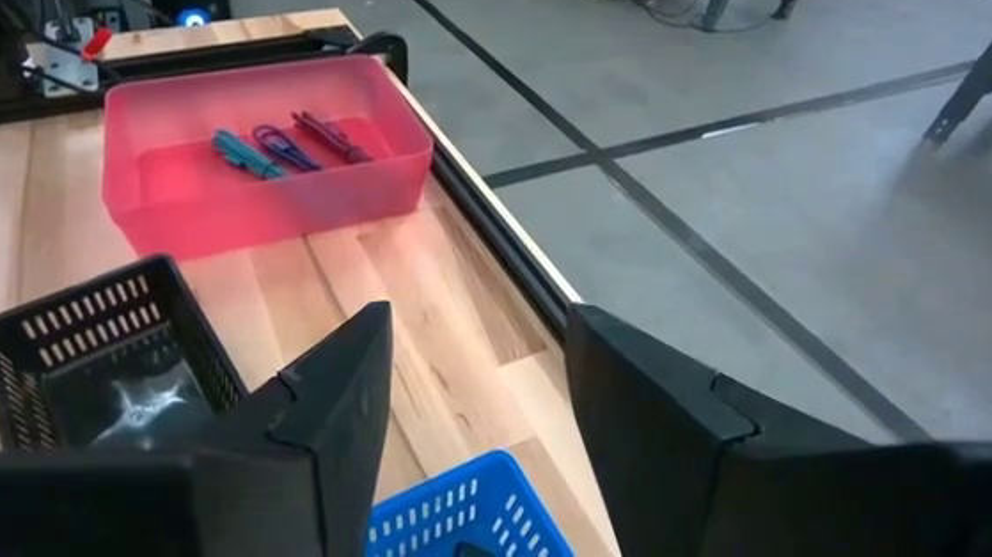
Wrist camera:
Suppose a sheet of paper hides the photo's left half. Would most of the pink plastic bin at (x=192, y=208) be hidden? -> yes
Which direction, left or right, would you tug the pink plastic bin at (x=192, y=208) to get it nearer the middle of the image? -> right
